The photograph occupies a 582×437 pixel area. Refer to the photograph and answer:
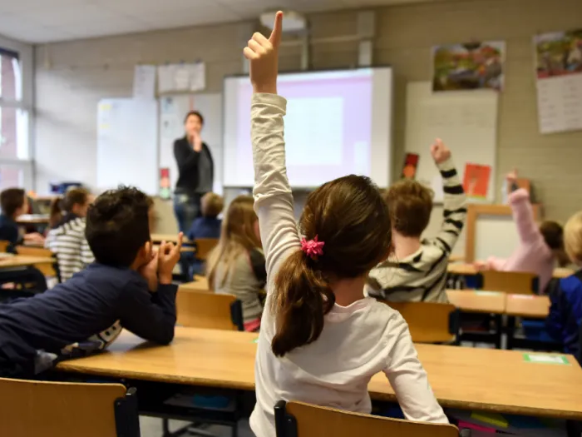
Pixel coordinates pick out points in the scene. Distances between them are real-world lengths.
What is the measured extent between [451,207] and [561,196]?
3853 mm

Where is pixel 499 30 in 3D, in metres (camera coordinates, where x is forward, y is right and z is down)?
(5.60, 2.09, -1.88)

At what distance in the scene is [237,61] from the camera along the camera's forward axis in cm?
672

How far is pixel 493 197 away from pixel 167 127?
404 centimetres

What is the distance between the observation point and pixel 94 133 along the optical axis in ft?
25.4

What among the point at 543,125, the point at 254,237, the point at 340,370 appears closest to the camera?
the point at 340,370

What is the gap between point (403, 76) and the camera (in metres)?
5.96

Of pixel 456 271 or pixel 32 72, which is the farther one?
pixel 32 72

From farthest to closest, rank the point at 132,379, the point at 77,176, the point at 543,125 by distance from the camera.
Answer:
the point at 77,176
the point at 543,125
the point at 132,379

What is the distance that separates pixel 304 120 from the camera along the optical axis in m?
6.31

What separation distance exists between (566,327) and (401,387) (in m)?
1.53

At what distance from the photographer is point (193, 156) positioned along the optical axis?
5501mm

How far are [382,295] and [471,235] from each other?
3.55 m

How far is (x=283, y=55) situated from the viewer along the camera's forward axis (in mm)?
6466

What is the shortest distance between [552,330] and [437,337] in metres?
0.65

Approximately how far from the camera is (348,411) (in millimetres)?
1046

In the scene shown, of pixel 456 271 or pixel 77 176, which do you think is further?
pixel 77 176

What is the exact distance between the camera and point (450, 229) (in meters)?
2.20

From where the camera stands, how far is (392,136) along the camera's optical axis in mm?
5948

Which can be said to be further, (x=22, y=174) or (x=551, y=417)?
(x=22, y=174)

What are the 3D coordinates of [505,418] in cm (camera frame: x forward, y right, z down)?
(139, 53, 50)

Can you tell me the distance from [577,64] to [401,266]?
4.29 metres

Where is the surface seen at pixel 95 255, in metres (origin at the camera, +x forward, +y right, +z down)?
(1.74, -0.61, 0.12)
